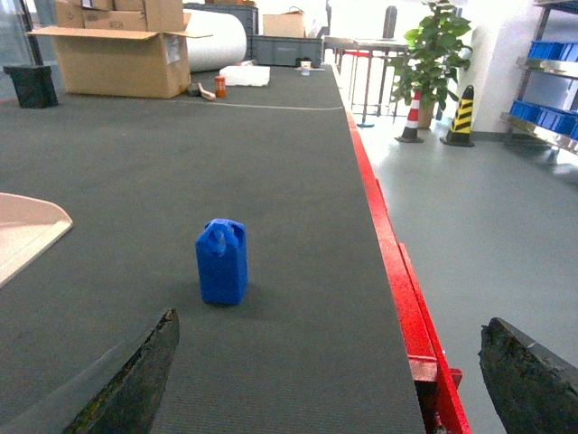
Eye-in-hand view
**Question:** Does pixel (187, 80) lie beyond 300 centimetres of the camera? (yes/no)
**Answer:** no

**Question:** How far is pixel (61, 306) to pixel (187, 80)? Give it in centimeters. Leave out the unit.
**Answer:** 150.1

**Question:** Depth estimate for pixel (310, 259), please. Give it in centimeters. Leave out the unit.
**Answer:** 50.7

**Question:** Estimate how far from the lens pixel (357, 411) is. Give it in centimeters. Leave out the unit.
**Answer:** 30.5

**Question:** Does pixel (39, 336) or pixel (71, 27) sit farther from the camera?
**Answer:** pixel (71, 27)

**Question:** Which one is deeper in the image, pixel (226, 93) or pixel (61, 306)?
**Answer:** pixel (226, 93)

